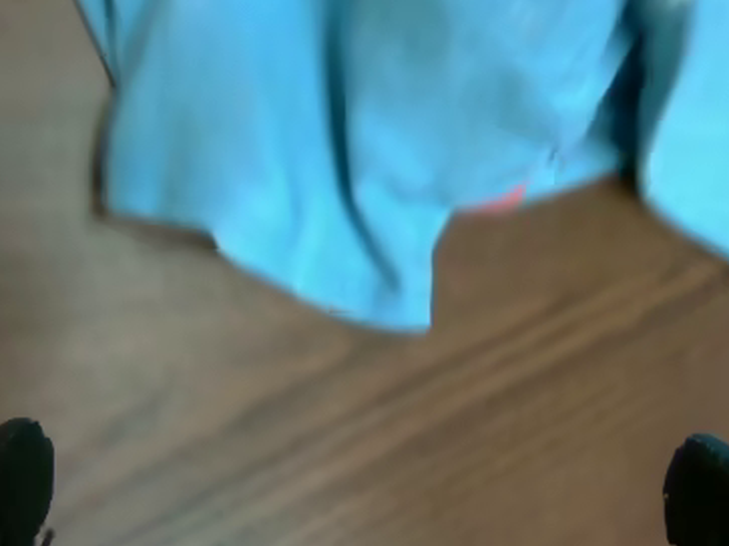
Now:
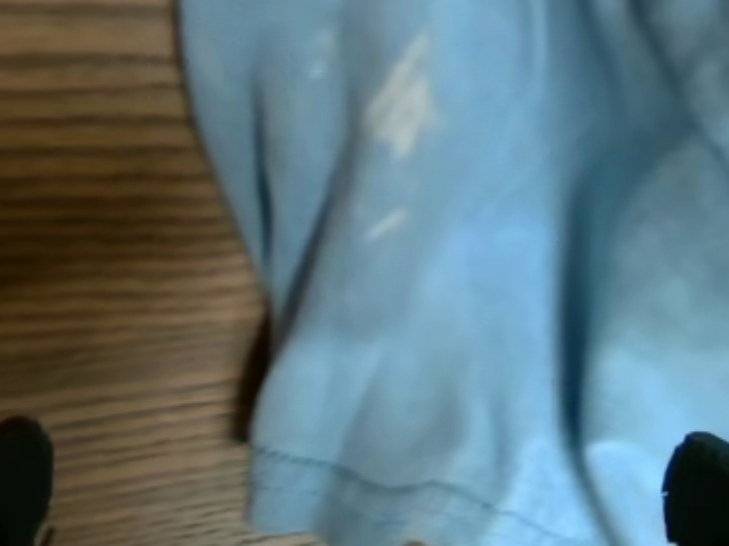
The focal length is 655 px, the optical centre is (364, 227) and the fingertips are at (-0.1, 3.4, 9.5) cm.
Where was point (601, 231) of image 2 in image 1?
[343, 27]
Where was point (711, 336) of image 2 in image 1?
[419, 82]
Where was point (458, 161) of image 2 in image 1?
out of view
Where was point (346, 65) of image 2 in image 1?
out of view
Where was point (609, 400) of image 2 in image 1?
[364, 152]
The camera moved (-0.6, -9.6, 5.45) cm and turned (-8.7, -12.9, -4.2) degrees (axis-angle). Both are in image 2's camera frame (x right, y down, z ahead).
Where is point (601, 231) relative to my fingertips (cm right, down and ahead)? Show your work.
Same point in image 1: (343, 27)
Lens distortion: small
Without the rotation = (343, 27) rotated by (8.7, 12.9, 4.2) degrees = (516, -90)
Parallax in y = -90 - 231 = -321 px
Pixels from centre = -90 - 227 = -317 px
Depth = (focal length * move down - pixels from centre * move ahead) / parallax = (655 * (-9.6) - (-317) * 5.45) / (-321) = (-6288 - (-1727.65)) / (-321) = -4560.35 / (-321) = 14.2 cm
Right of the camera = (x - centre x) * depth / focal length = (601 - 364) * 14.2 / 655 = 5.1 cm
Down from the camera = (y - centre y) * depth / focal length = (231 - 227) * 14.2 / 655 = 0.1 cm
From the fingertips = (right, down, depth) - fingertips = (5.1, 0.1, 14.2) - (-0.1, 3.4, 9.5) = (5.2, -3.3, 4.7) cm
Would the fingertips close on that exact spot? no
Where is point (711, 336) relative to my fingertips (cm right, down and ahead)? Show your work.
Same point in image 1: (419, 82)
Lens distortion: small
Without the rotation = (419, 82) rotated by (8.7, 12.9, 4.2) degrees = (595, -27)
Parallax in y = -27 - 336 = -363 px
Pixels from centre = -27 - 227 = -254 px
Depth = (focal length * move down - pixels from centre * move ahead) / parallax = (655 * (-9.6) - (-254) * 5.45) / (-363) = (-6288 - (-1384.3)) / (-363) = -4903.7 / (-363) = 13.5 cm
Right of the camera = (x - centre x) * depth / focal length = (711 - 364) * 13.5 / 655 = 7.2 cm
Down from the camera = (y - centre y) * depth / focal length = (336 - 227) * 13.5 / 655 = 2.2 cm
From the fingertips = (right, down, depth) - fingertips = (7.2, 2.2, 13.5) - (-0.1, 3.4, 9.5) = (7.3, -1.2, 4.0) cm
Would the fingertips close on that exact spot? no
